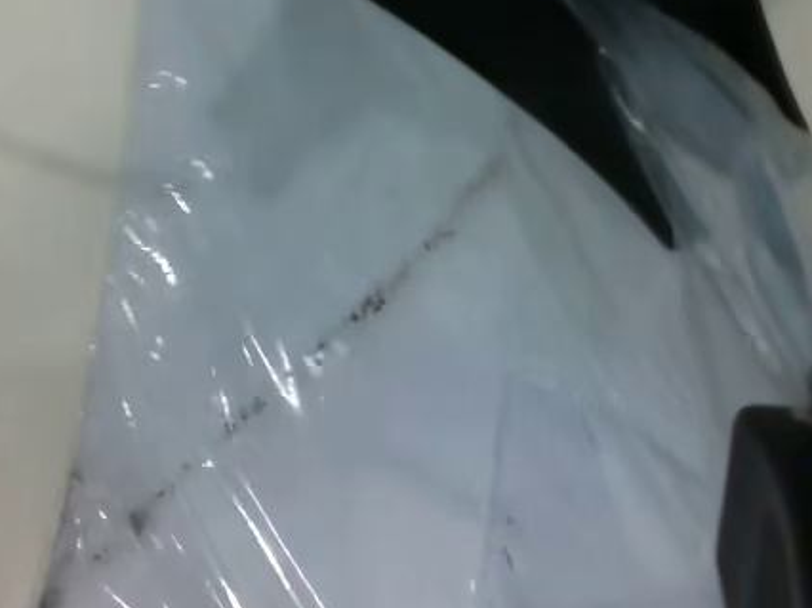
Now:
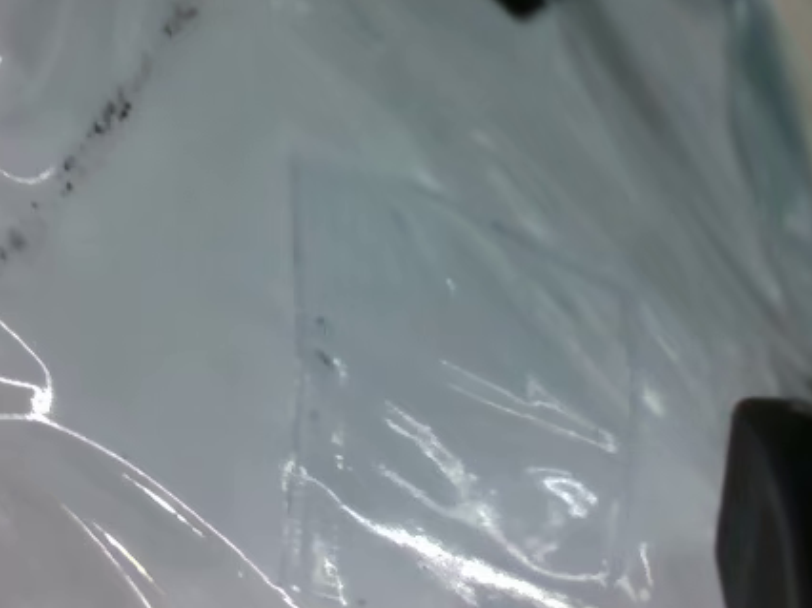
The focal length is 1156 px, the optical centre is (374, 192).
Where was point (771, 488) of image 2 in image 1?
on the gripper
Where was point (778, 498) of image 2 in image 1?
on the gripper
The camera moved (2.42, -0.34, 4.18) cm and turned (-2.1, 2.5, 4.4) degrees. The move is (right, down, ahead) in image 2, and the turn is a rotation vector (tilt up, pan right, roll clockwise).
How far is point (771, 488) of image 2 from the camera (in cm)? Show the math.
Match in image 1: it moves with the camera, so can't triangulate
Depth ≈ 11.9 cm
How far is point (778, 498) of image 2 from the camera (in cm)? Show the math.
Match in image 1: it moves with the camera, so can't triangulate
Depth ≈ 11.6 cm
